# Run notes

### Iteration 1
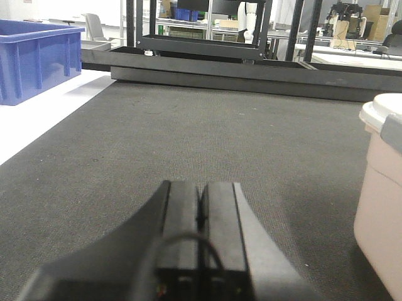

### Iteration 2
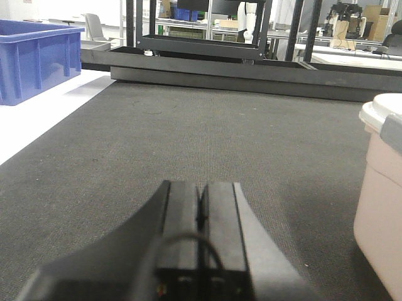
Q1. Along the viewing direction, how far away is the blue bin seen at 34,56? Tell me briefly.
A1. Looks like 78.9 centimeters.

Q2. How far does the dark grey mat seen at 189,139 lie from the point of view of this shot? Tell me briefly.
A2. Roughly 56.8 centimeters.

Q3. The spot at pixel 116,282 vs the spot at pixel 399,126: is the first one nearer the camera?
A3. Yes

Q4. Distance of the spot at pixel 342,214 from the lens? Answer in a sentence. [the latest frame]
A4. It's about 37.1 centimeters away.

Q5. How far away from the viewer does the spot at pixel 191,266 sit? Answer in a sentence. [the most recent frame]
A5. That's 7.2 centimeters.

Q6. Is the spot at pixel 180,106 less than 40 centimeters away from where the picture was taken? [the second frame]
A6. No

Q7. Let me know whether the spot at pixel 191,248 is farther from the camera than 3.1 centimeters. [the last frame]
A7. Yes

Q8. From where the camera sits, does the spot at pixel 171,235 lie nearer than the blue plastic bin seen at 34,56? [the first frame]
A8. Yes

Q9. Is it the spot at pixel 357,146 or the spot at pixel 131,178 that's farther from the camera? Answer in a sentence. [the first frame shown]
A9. I think the spot at pixel 357,146.

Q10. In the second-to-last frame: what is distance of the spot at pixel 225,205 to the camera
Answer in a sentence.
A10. The spot at pixel 225,205 sits about 9.7 centimeters away.

